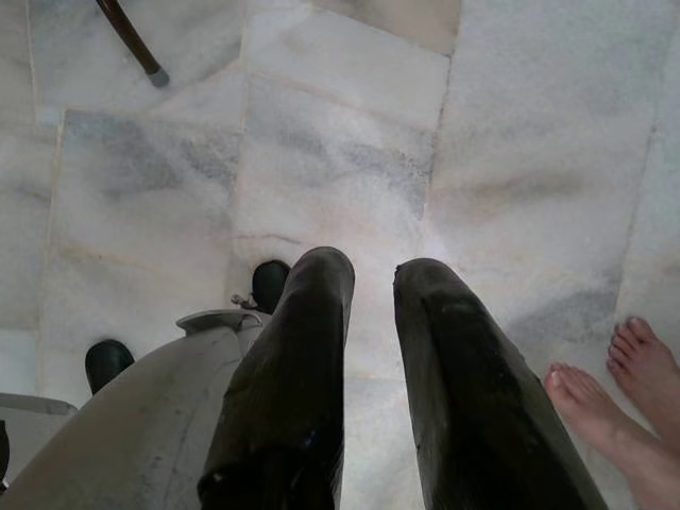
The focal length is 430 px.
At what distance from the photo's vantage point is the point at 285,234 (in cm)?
64.2

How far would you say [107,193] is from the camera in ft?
2.084

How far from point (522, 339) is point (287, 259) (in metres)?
0.385

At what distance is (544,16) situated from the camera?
2.112ft

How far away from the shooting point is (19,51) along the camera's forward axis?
61.9 centimetres

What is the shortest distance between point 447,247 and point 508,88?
0.846 feet

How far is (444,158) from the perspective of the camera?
0.648 metres

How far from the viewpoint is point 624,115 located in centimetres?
66.0

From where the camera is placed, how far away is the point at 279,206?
64.2 cm

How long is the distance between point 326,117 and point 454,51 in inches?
8.53

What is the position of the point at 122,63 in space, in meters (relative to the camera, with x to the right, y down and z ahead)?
(-0.317, -0.276, 0.625)

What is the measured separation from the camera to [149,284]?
63.8 centimetres

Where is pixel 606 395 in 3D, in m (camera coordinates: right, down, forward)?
(0.362, 0.195, 0.575)

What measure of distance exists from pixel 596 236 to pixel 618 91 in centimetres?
22.6

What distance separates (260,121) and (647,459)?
0.695 metres

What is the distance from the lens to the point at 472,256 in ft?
2.155

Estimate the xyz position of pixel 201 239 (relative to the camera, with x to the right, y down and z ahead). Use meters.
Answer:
(-0.205, -0.017, 0.638)

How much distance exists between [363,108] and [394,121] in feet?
0.164
